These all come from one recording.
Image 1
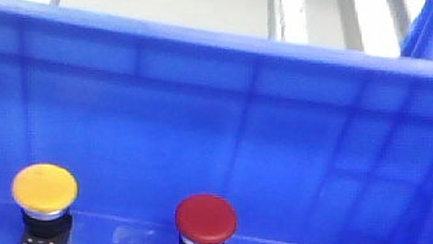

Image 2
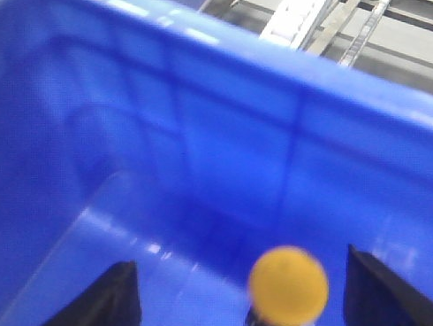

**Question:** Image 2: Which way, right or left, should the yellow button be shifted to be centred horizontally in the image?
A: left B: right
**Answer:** A

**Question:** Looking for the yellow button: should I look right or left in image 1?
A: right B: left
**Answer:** B

